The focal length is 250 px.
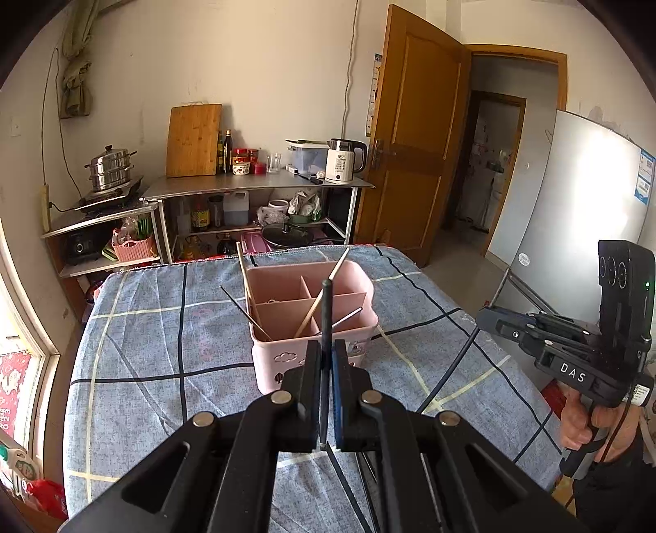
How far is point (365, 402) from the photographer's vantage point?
3.05 inches

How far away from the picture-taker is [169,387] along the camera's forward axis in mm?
281

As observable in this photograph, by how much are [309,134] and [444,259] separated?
1.773 m

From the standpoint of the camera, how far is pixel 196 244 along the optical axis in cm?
141.2

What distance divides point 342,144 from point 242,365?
46.41 inches

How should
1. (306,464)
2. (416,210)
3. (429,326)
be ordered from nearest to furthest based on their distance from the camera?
(306,464) → (429,326) → (416,210)

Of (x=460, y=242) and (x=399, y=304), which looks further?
(x=460, y=242)

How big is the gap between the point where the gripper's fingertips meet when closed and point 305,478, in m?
0.205

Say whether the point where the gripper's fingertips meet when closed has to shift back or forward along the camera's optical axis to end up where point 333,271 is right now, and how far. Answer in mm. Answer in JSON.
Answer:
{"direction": "forward", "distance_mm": 192}

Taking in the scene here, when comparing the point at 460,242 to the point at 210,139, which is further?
the point at 460,242

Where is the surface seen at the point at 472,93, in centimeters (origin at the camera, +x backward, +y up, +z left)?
(-209.9, 239.4, -189.0)

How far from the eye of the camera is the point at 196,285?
1.543 feet

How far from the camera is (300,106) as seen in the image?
131.4 cm

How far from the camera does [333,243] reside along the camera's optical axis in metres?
1.540

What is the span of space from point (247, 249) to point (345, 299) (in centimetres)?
120.1

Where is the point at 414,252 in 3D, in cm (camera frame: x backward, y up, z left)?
(-196.1, 24.3, -73.5)

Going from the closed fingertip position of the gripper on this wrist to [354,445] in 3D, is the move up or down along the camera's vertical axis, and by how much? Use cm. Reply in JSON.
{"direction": "down", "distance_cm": 1.7}

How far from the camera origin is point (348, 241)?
1.493 meters

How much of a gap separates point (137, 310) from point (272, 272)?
1.012 feet

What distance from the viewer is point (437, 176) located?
5.271 ft

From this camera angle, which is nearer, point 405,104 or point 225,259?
point 225,259

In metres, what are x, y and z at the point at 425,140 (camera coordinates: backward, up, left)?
(-1.393, 0.941, -0.674)

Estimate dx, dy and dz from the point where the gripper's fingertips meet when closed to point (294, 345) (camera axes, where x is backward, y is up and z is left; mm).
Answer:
(-132, -33, 31)

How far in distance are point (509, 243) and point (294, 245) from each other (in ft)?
7.983

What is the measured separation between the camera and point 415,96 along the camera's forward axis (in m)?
1.172

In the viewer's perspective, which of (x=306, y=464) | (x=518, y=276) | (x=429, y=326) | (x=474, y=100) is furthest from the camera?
(x=474, y=100)

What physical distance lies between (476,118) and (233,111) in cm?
296.5
